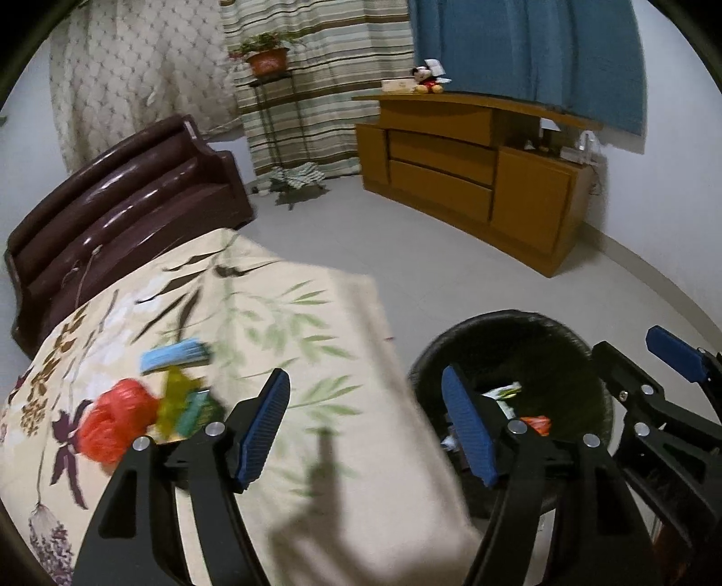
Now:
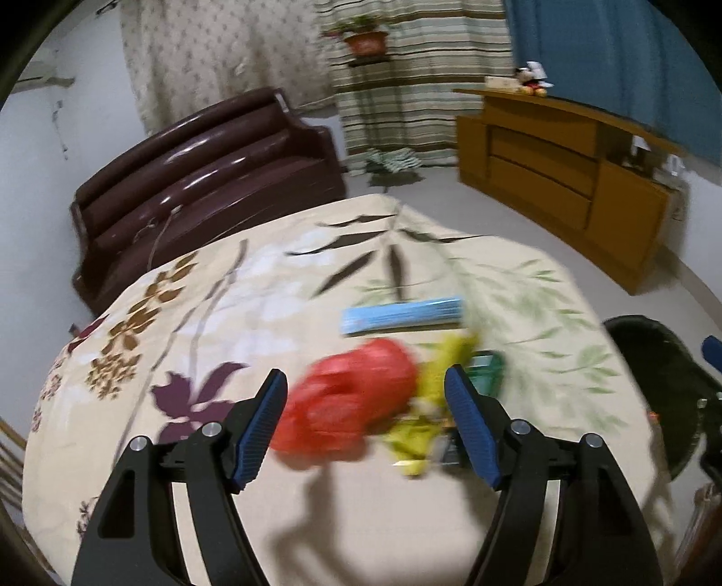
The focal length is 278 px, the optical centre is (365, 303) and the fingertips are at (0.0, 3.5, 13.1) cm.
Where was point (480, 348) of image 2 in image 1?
[208, 383]
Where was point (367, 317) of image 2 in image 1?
[148, 359]
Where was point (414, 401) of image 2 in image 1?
[151, 426]
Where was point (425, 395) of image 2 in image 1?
[156, 423]
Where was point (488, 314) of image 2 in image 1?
[233, 349]
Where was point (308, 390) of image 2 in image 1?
[90, 418]
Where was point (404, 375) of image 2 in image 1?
[137, 408]
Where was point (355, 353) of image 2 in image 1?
[112, 391]
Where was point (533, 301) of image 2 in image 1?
[281, 331]
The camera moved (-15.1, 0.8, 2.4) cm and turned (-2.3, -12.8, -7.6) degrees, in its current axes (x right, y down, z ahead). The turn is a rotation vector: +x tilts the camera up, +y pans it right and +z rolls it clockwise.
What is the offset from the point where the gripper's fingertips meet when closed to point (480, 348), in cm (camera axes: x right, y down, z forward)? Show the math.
Match in image 1: (208, 383)
Lens distortion: too large to triangulate
Depth ≈ 17.4 cm
Right of the camera ≈ 7.8 cm
Down from the camera ≈ 3.0 cm
From the fingertips = (right, down, depth) − fingertips = (7.8, 3.0, 17.4) − (0.0, 3.5, 13.1) = (7.8, -0.5, 4.3) cm
Between the fingers? no
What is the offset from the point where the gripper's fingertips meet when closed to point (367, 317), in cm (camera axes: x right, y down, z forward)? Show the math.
Match in image 1: (148, 359)
Lens distortion: too large to triangulate
Depth ≈ 20.3 cm
Right of the camera = (x − centre x) × depth ÷ focal length = (367 − 365) × 20.3 ÷ 278 = 0.1 cm
Down from the camera = (y − centre y) × depth ÷ focal length = (317 − 303) × 20.3 ÷ 278 = 1.0 cm
From the fingertips = (right, down, depth) − fingertips = (0.1, 1.0, 20.3) − (0.0, 3.5, 13.1) = (0.1, -2.5, 7.2) cm
Between the fingers? no
